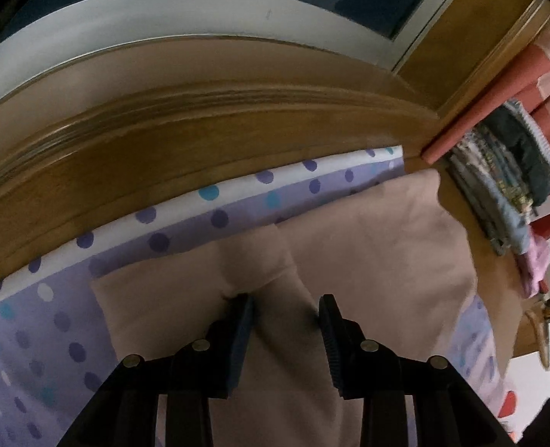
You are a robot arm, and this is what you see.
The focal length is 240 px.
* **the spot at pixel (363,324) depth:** 5.6 in
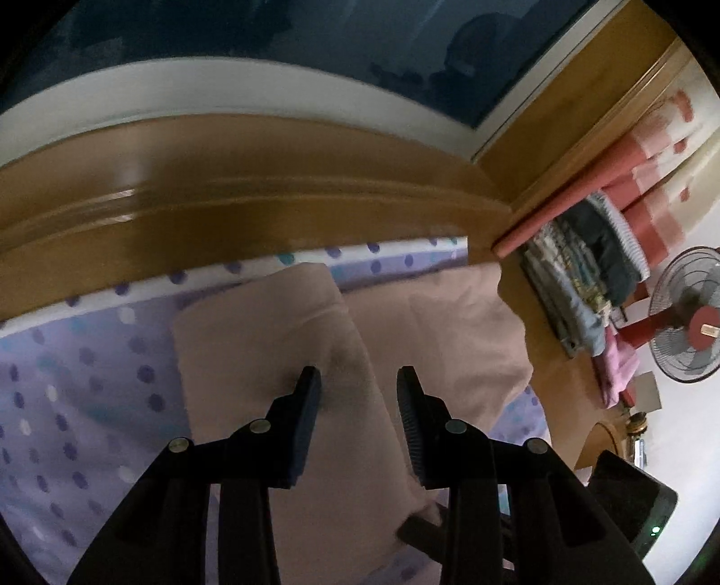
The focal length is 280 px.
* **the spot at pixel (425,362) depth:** 8.4 in
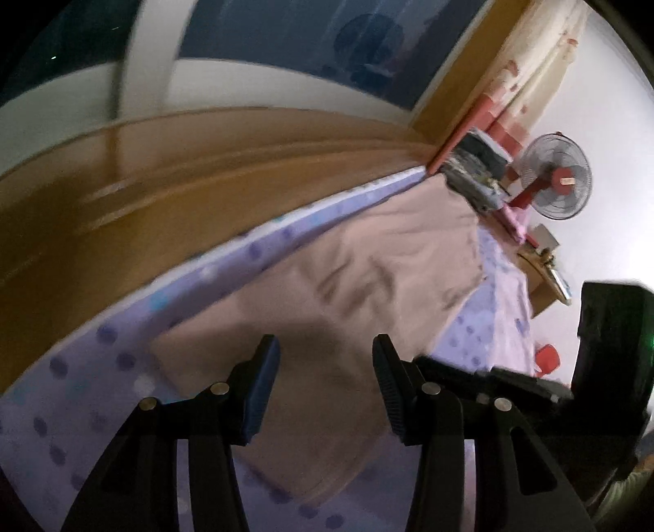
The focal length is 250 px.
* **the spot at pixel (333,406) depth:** 5.9 in
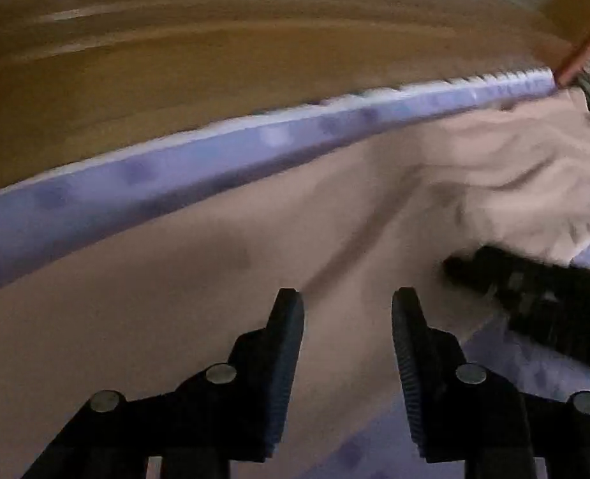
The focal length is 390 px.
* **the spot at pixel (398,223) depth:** 8.7 in
